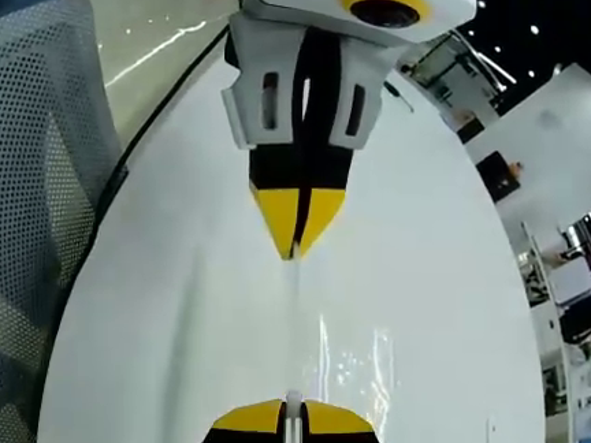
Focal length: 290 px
1. With the point at (89, 110) as zero, what's the depth of the point at (491, 233)?
67.2 cm
2. Which is further off, the point at (423, 328) or the point at (526, 231)?
The point at (526, 231)
3. What distance is the point at (486, 81) from the camera at?
373.0 cm
4. From the point at (345, 235), how far is the point at (526, 231)?
221.9 cm
5. Based on this photo, what's the distance between the point at (486, 81) and the point at (423, 328)?
528.7 cm
